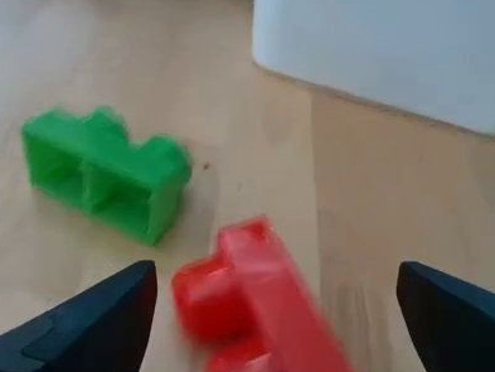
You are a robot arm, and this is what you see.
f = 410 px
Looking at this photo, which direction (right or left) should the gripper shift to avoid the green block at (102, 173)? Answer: Right
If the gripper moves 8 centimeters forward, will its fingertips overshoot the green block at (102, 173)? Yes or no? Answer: Yes
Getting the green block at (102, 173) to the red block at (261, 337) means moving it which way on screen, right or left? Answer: Right
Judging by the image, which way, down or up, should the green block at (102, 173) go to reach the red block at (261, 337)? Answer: Down
